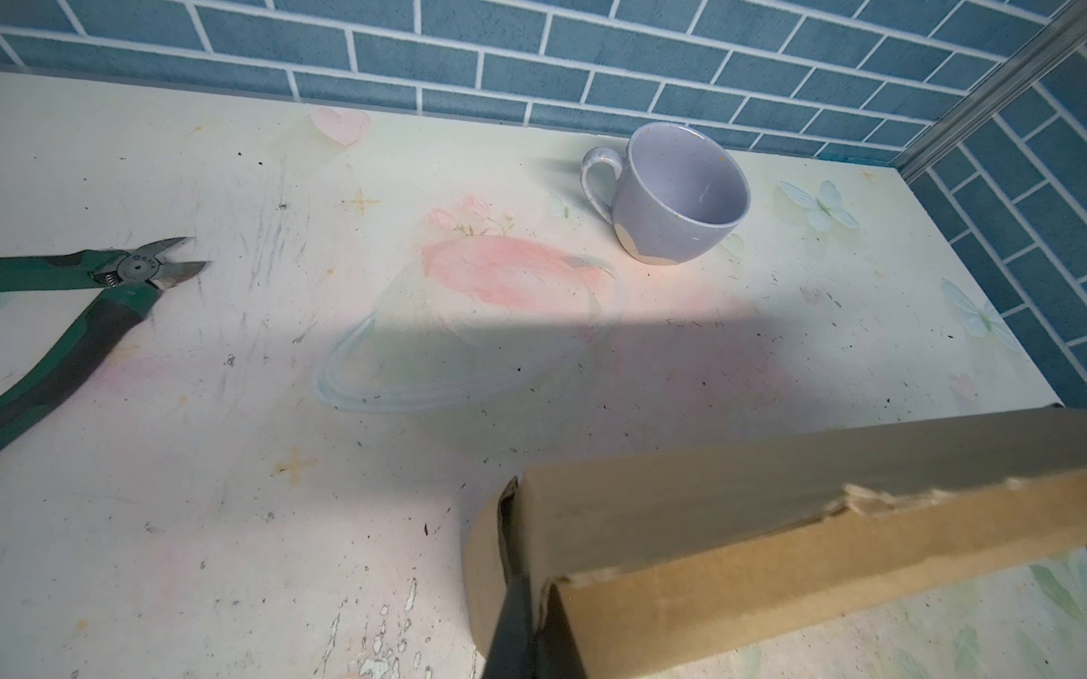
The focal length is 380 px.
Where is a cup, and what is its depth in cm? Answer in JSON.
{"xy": [666, 218], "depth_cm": 31.3}
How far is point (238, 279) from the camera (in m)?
0.28
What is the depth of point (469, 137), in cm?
39.8
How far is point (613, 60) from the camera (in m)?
0.42
